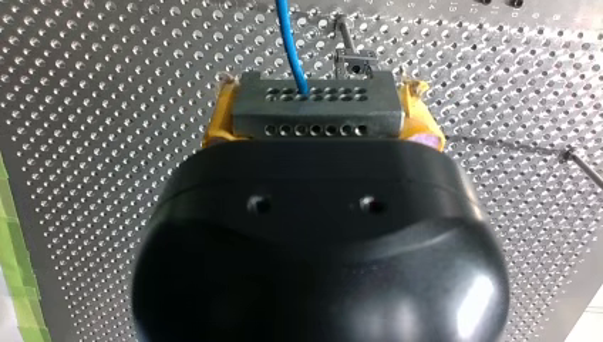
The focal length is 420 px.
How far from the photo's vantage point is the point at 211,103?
1.508ft

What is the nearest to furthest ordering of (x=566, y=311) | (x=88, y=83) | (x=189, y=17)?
(x=189, y=17)
(x=88, y=83)
(x=566, y=311)

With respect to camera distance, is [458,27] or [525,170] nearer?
[458,27]

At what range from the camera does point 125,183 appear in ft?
1.681

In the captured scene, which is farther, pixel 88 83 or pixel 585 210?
pixel 585 210

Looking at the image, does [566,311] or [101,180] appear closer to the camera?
[101,180]

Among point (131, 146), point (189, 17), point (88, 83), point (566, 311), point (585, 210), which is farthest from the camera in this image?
point (566, 311)

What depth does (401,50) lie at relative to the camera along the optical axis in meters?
0.427

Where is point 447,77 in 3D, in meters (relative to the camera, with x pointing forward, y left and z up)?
(0.437, -0.149, 0.100)

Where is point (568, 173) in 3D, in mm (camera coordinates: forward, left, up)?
(494, -308, 3)

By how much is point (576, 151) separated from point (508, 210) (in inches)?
3.88

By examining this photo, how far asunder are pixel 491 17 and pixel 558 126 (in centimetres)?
14.9

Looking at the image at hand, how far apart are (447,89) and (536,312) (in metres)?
0.384

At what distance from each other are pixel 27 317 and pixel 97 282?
0.488 feet

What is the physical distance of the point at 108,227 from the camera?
0.550 metres

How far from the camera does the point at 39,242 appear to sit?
0.566m

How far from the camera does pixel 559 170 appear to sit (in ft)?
1.614

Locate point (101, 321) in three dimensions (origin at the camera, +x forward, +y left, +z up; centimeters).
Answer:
(64.7, 30.2, -22.0)

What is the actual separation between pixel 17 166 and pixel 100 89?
0.155 meters

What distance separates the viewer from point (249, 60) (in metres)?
0.431

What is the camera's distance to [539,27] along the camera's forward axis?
1.344ft

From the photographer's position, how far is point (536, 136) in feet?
1.541

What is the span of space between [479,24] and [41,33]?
1.400 ft
